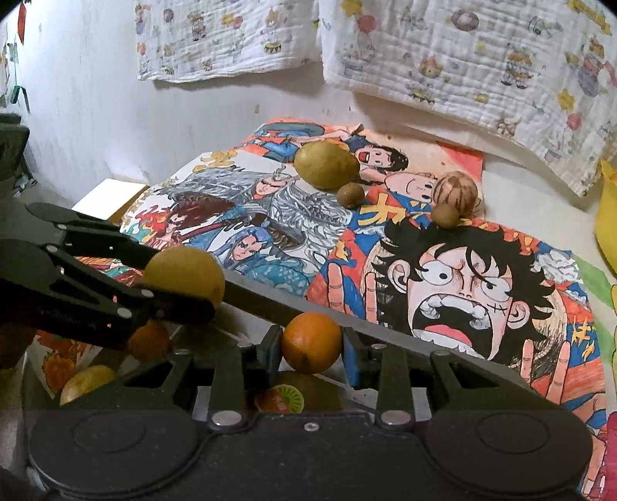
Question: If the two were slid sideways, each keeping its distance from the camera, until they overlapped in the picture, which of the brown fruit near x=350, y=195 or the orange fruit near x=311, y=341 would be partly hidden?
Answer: The brown fruit

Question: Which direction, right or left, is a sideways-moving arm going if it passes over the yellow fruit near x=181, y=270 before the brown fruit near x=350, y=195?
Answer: Right

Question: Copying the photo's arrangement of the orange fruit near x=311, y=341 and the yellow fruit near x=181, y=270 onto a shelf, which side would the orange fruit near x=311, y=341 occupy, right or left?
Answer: Right

